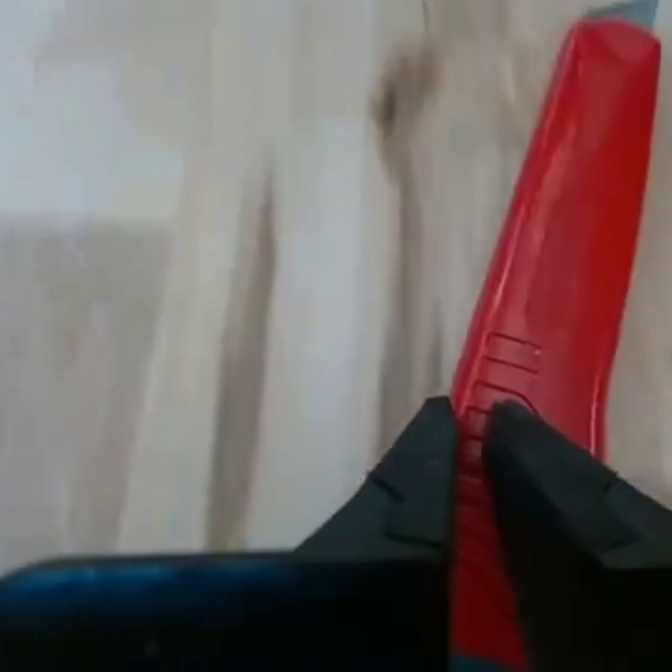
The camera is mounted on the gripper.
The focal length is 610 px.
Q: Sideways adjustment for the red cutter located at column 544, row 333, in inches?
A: About 0.5in right, I think.
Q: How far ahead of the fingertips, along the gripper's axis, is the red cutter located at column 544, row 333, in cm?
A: Estimated 1.2cm.
